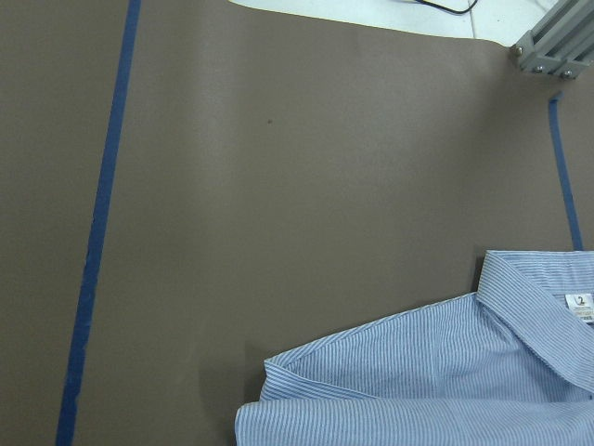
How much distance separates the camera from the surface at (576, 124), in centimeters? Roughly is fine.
About 42 centimeters

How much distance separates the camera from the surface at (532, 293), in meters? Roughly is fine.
About 0.35 meters

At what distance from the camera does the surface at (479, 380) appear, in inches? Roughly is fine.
About 13 inches

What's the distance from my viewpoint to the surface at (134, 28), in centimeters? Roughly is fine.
About 36 centimeters

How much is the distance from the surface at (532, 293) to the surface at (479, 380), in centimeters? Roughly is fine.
About 9 centimeters

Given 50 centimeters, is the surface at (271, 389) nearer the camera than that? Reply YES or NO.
YES

